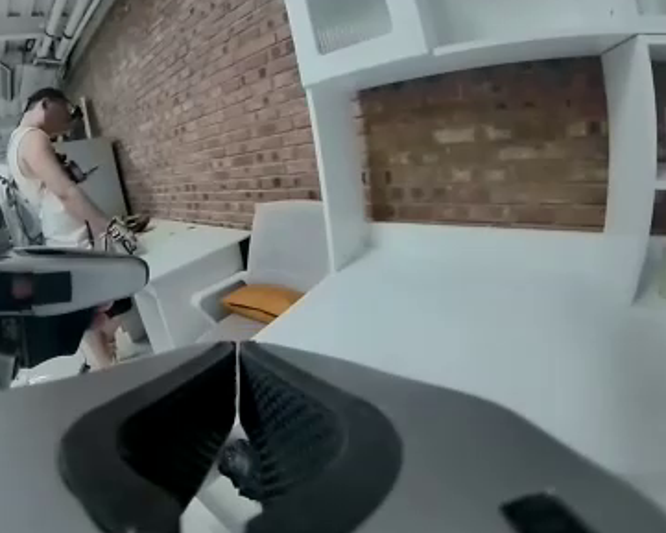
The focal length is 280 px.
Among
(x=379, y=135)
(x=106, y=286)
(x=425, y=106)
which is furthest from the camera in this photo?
(x=379, y=135)

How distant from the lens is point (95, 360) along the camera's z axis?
1.21 metres

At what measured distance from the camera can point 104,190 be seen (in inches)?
66.17

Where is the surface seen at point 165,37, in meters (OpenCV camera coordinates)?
(-0.847, -1.257, 1.017)

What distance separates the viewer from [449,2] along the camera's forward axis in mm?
535

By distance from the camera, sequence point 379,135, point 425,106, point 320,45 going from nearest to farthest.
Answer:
point 320,45, point 425,106, point 379,135

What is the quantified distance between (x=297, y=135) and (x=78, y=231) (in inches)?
40.33

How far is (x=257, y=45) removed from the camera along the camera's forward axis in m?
0.87

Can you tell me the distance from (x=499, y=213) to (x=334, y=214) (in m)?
0.49

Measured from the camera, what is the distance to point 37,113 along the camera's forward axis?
618 mm

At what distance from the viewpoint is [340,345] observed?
21.28 inches

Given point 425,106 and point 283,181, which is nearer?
point 425,106

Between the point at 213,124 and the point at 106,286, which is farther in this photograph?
the point at 213,124

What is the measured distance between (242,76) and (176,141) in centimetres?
64.9

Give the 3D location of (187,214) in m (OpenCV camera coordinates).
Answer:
(-0.885, -0.301, 1.544)

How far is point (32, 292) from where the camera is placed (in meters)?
0.10

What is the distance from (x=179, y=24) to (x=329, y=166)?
123.8cm

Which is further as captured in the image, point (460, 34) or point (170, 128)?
point (170, 128)

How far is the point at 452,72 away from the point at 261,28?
29.01 inches

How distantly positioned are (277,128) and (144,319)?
3.565 feet

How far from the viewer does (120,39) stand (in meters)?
1.17

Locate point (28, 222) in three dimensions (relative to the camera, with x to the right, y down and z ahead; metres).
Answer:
(-1.195, -0.117, 0.686)

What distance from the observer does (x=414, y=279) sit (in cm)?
72.8
